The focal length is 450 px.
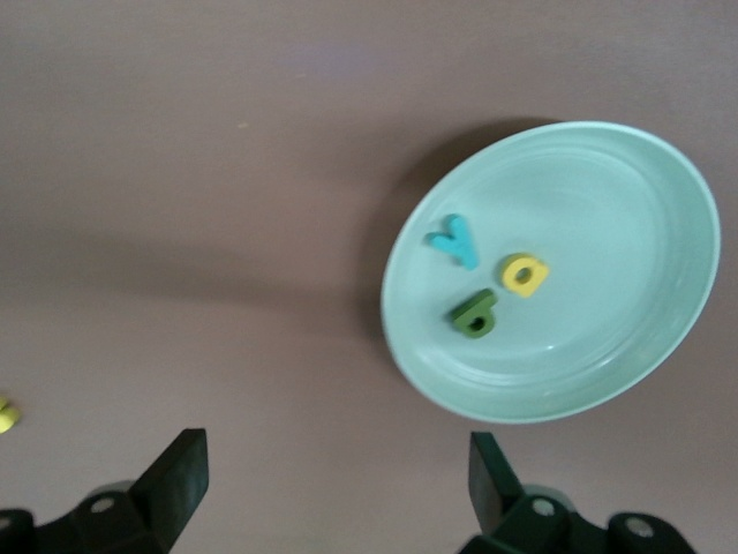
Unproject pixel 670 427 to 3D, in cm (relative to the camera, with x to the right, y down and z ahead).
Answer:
(23.9, 11.9, 35.4)

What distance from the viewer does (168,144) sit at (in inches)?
9.24

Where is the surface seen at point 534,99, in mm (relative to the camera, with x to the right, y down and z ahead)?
(86, -95, 235)

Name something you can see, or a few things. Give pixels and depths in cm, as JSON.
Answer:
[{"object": "green plate", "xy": [600, 312], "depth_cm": 29.4}]

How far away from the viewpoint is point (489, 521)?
0.122 m

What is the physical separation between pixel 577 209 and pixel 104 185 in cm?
26.7

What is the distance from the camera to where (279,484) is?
0.358m

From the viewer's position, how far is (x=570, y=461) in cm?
36.5

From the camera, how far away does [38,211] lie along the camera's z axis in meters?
0.247

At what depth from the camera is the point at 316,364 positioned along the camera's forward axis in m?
0.305

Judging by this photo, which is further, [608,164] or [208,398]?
[208,398]

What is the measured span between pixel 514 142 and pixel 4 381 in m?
0.355

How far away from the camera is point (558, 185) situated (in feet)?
0.827

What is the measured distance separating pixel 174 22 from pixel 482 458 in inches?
9.03

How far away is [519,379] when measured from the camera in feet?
1.021

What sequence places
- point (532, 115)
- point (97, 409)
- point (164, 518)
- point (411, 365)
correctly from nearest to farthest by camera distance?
point (164, 518)
point (532, 115)
point (411, 365)
point (97, 409)

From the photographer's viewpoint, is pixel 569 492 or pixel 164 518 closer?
pixel 164 518

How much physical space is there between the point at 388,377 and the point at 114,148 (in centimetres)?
21.8
